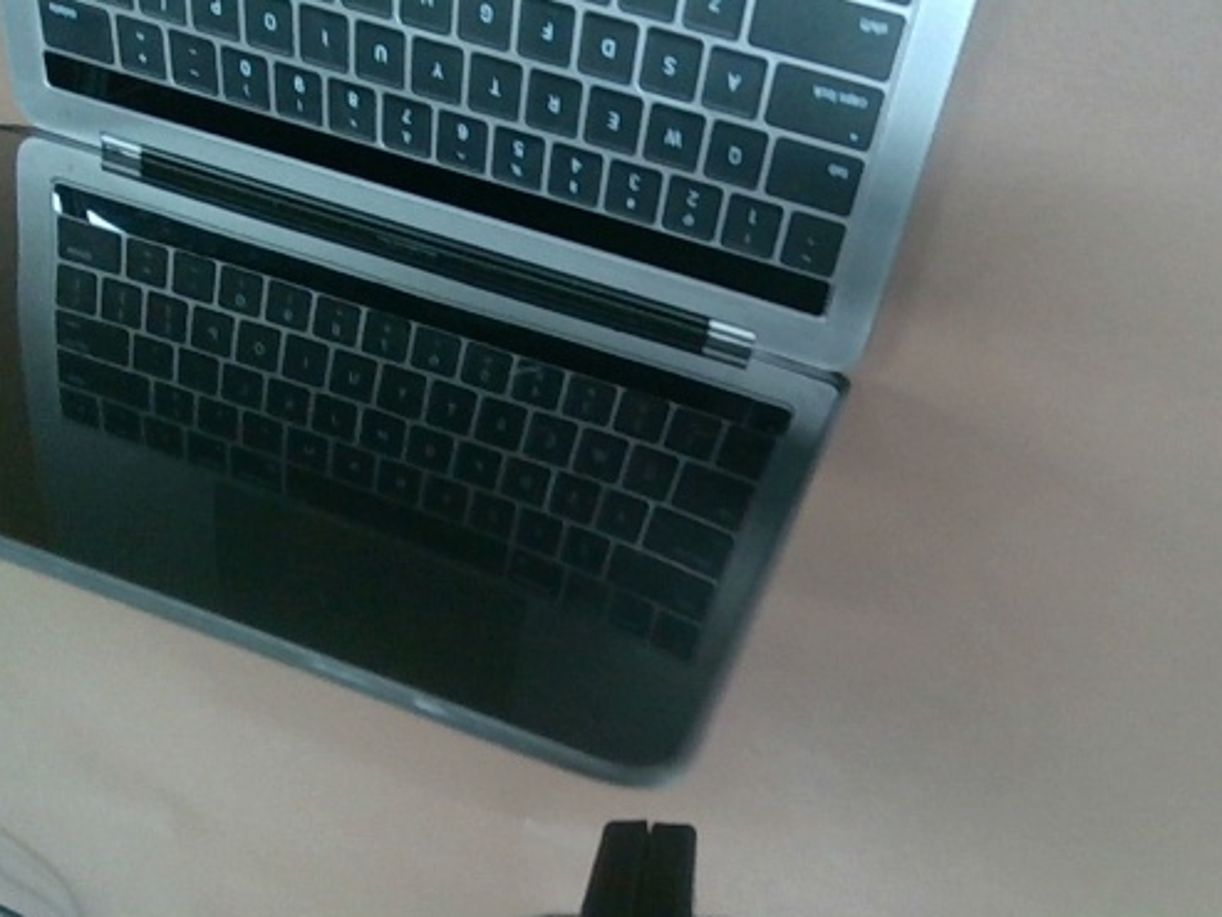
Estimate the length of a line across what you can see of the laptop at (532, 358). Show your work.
Physical size ≈ 23.4 cm
Edges: (21, 358), (856, 358)
Size in pixels = 856 - 21 = 835 px
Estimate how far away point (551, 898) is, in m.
0.480
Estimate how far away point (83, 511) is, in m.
0.217
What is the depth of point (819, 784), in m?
0.396
